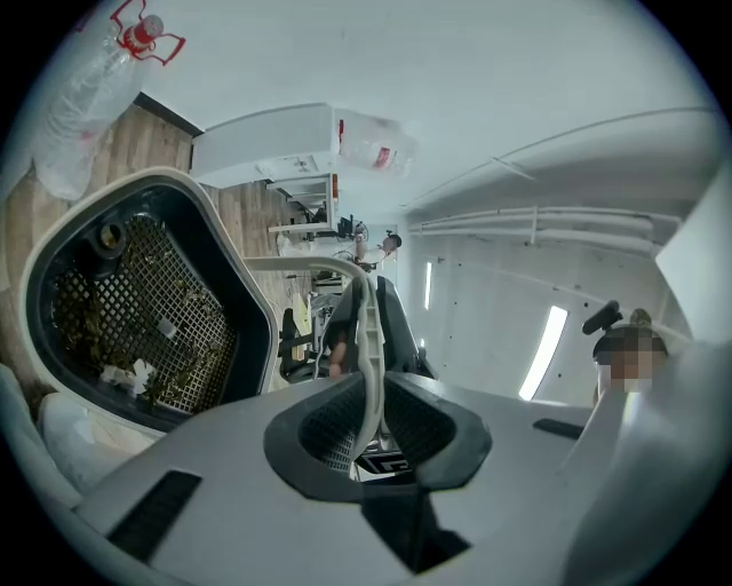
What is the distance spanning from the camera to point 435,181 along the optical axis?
70.26 inches

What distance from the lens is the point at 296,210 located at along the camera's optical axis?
263.3cm

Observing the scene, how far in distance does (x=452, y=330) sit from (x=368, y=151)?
433.5 centimetres

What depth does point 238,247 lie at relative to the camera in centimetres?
118.6

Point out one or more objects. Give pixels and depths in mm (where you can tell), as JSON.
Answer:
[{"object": "handle", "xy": [367, 333], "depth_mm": 117}, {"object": "basket", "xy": [133, 308]}]

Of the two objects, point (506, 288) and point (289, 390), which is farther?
point (506, 288)

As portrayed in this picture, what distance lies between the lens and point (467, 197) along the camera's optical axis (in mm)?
2231

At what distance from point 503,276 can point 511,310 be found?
621mm

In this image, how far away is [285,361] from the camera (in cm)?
108.0

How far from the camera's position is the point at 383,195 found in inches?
98.61

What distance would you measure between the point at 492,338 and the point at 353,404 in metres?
3.79

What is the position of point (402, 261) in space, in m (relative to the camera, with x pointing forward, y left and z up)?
(4.598, -0.881, 0.811)

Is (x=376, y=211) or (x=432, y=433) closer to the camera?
(x=432, y=433)

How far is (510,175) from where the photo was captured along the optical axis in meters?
1.23

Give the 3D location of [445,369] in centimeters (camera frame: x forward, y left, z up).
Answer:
(434.7, -211.1, -216.6)

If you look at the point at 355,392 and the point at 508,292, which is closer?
the point at 355,392

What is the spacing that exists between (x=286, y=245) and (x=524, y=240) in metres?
3.47

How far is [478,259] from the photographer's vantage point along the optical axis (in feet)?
10.41
